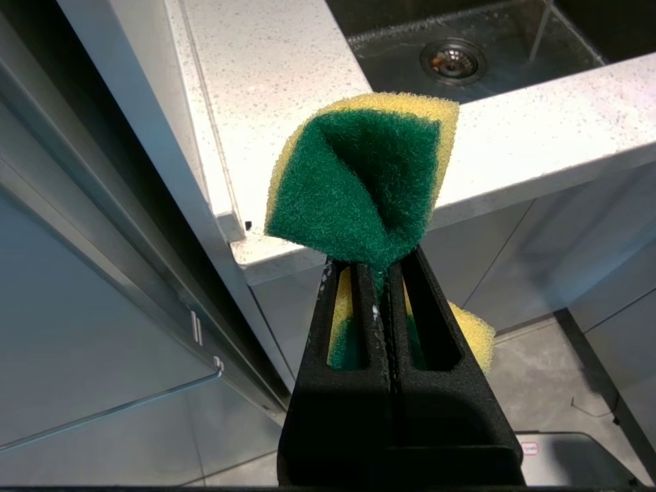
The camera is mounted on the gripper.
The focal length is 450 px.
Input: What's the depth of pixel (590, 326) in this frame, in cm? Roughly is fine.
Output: 104
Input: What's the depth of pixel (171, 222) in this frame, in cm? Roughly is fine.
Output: 31
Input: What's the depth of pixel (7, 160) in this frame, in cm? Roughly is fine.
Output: 18
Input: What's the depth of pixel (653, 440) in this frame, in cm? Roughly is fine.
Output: 97
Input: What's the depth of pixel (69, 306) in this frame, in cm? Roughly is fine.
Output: 27
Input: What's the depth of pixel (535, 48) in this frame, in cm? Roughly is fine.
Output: 76
